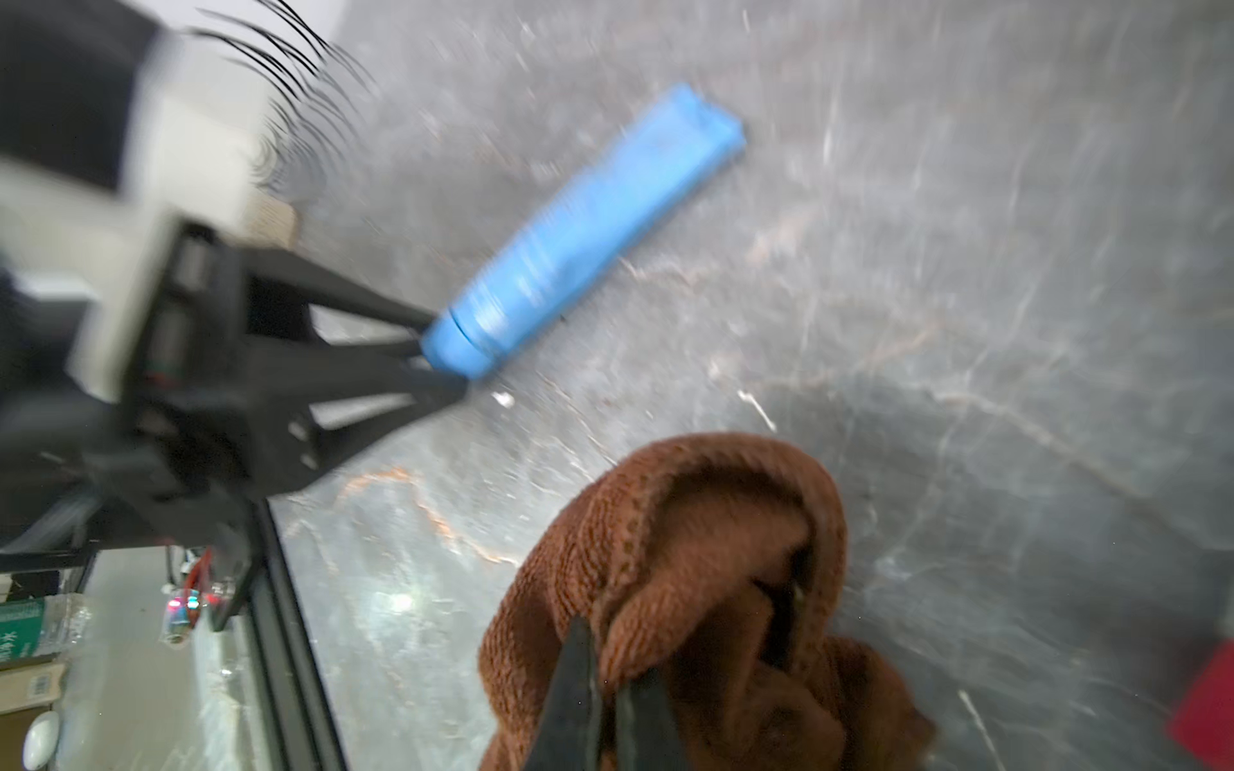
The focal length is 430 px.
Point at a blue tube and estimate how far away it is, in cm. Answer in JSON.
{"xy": [683, 140], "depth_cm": 15.8}
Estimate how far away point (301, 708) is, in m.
0.248
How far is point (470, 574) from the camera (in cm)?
19.4
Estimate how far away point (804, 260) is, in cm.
13.8
